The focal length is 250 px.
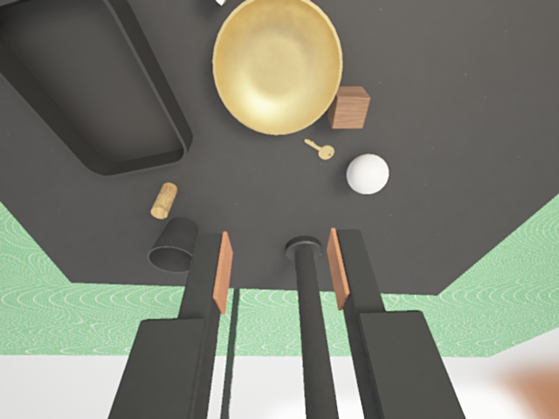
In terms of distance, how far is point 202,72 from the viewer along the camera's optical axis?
13.35 inches

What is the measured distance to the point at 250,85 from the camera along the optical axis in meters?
0.348

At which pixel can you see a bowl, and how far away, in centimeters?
(277, 65), 33.2 centimeters

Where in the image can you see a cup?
(177, 238)

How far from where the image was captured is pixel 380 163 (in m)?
0.397

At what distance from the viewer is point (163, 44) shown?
315mm

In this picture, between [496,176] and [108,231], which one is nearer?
[496,176]

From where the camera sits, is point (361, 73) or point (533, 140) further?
point (533, 140)

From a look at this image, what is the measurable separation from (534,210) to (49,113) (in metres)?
0.912

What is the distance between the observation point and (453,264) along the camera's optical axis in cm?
69.4

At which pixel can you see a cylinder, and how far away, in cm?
(164, 201), 43.3 cm

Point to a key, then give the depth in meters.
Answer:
(322, 149), 0.424 meters

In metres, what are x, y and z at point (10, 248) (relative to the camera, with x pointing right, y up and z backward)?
(-2.126, -0.307, -1.976)

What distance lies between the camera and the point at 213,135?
40.4cm

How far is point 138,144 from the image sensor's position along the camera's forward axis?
1.335 feet

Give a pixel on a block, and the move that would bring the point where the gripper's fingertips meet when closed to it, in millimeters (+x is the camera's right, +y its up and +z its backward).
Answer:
[348, 107], offset (93, 152, -208)

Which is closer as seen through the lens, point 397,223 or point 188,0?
point 188,0

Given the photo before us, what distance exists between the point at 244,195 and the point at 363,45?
309 millimetres

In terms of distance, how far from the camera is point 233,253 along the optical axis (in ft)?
2.057

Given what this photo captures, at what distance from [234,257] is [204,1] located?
0.503 meters

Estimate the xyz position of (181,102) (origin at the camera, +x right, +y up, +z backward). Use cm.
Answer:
(-14.3, 15.6, -36.6)

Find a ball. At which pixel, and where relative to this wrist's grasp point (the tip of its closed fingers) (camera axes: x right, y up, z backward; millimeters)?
[367, 174], offset (138, 72, -268)

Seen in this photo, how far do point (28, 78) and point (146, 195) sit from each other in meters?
0.227
